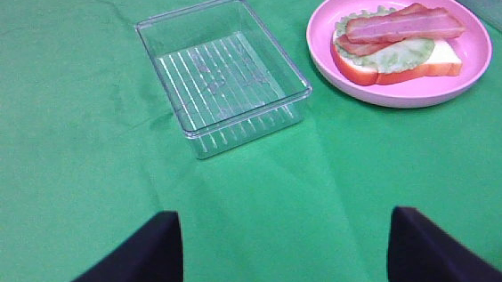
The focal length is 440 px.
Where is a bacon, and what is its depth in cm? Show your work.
Location: (425, 23)
Edges: (346, 26), (457, 19)
Span in pixels = sqrt((457 - 346)^2 + (26 - 19)^2) = 111 px
Real span ≈ 13.1 cm
Depth = focal length * real span / span in pixels = 440 * 13.1 / 111 = 51.9 cm
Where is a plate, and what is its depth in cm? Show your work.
Location: (473, 46)
Edges: (307, 30), (490, 60)
Span in pixels = sqrt((490 - 307)^2 + (60 - 30)^2) = 185 px
Real span ≈ 20.7 cm
Depth = focal length * real span / span in pixels = 440 * 20.7 / 185 = 49.2 cm
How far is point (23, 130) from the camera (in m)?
0.468
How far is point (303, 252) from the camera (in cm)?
37.5
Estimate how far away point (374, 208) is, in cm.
40.1
